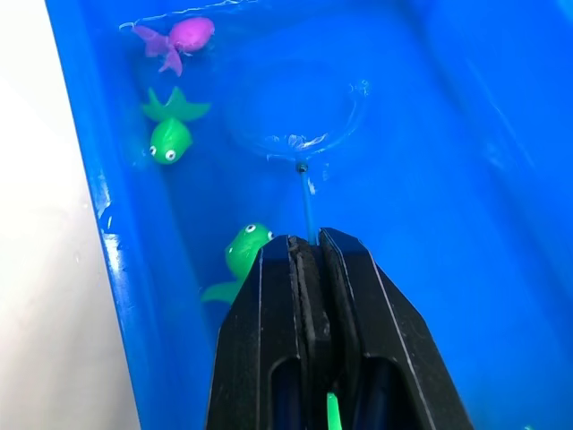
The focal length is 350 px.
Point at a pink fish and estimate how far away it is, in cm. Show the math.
Position in the image: (183, 37)
Endpoints: (173, 26), (179, 75)
Apparent size = sqrt((179 - 173)^2 + (75 - 26)^2) = 49 px
True size ≈ 2.7 cm
Distance = focal length * true size / apparent size = 350 * 2.7 / 49 = 19.3 cm
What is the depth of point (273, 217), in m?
0.16
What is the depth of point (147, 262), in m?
0.12
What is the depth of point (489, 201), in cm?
16.9
